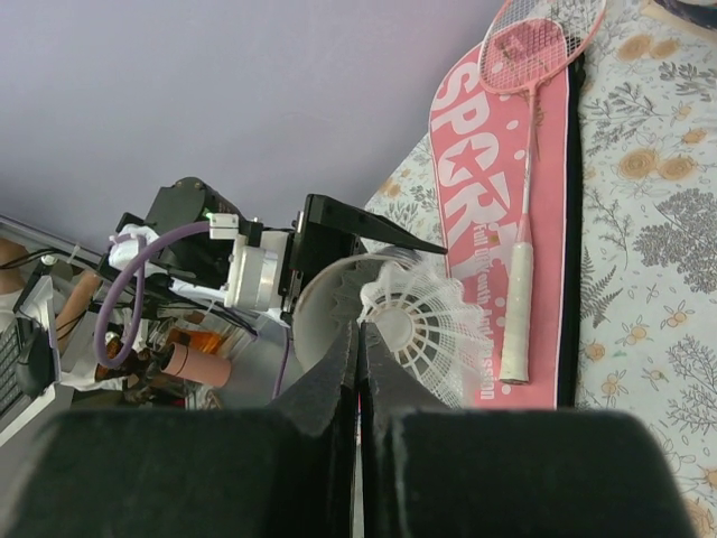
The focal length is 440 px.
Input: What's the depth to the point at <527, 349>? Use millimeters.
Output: Approx. 468 mm
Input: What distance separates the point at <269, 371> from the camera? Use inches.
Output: Approx. 33.7 in
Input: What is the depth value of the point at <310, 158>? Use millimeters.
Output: Approx. 820 mm
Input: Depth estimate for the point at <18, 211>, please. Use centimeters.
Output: Approx. 71.3 cm
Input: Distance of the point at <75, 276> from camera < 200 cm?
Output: Yep
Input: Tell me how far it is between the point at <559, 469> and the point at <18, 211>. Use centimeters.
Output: Approx. 90.4 cm
